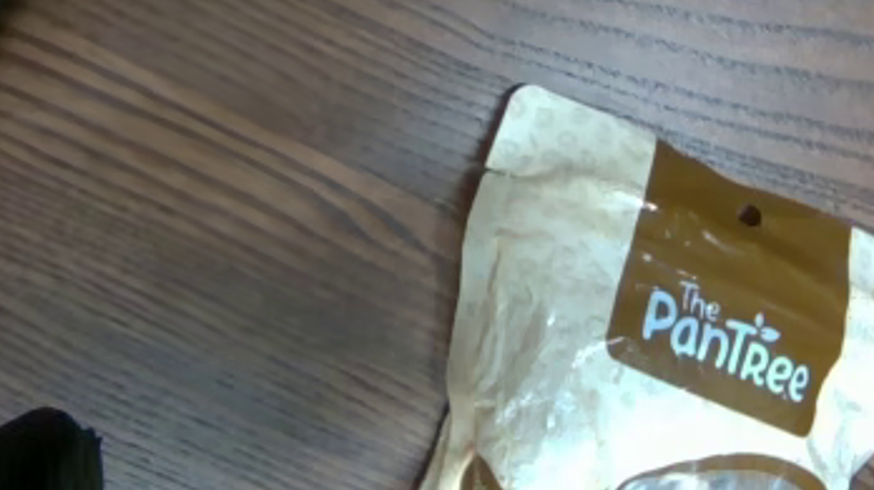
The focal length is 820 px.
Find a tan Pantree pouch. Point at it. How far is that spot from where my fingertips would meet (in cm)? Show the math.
Where the fingertips would meet: at (468, 459), depth ≈ 9.5 cm
Tan Pantree pouch: at (701, 332), depth ≈ 21.4 cm
Ahead = object depth − fingertip depth = 21.4 − 9.5 = 11.9 cm
Right of the fingertips ≈ 6.0 cm
Down from the fingertips ≈ 0.9 cm
Straight-line distance = √(ahead² + right² + down²) = √(11.9² + 6.0² + 0.9²) = 13.4 cm
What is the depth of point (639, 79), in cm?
23.9
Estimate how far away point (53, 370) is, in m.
0.231
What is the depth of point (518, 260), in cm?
21.3
